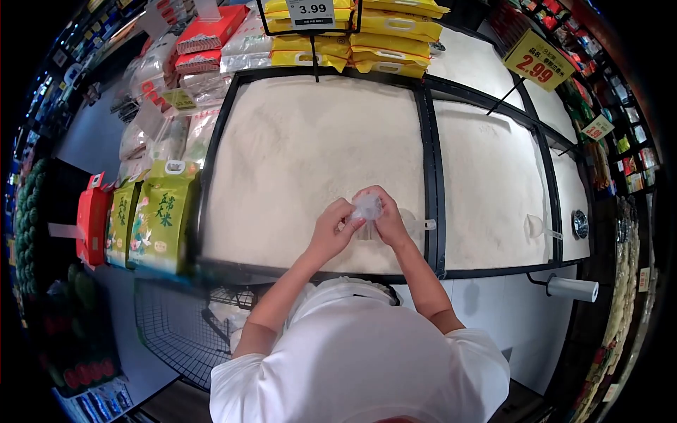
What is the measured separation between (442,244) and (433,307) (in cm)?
28.8

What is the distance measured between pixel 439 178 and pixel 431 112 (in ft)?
0.903

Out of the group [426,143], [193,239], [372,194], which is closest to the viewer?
[372,194]

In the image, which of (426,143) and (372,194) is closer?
(372,194)

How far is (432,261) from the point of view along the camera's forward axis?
2.067ft

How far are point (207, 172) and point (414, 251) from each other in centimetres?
69.9

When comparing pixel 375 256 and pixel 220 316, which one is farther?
pixel 220 316

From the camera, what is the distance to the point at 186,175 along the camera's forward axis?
63.1 centimetres

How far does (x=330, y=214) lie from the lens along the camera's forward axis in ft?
1.269

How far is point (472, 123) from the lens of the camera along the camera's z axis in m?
0.752

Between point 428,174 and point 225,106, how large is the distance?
81.8cm

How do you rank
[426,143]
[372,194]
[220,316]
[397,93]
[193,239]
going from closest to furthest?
1. [372,194]
2. [193,239]
3. [426,143]
4. [397,93]
5. [220,316]

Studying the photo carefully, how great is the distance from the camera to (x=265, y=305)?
38.0cm

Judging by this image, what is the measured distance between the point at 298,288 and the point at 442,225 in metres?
0.497

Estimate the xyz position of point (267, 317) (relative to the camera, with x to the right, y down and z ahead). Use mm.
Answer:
(-133, 186, 370)

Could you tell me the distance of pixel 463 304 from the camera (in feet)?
4.741

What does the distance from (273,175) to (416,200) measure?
1.576 feet

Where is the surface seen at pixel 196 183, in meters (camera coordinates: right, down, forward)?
(-0.482, -0.125, 0.632)

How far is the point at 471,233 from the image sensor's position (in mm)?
701

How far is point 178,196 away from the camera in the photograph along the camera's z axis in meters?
0.579

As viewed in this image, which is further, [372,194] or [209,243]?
[209,243]

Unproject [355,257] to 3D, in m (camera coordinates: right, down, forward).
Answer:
(0.059, 0.116, 0.654)

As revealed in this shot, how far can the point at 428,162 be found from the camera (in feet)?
2.235
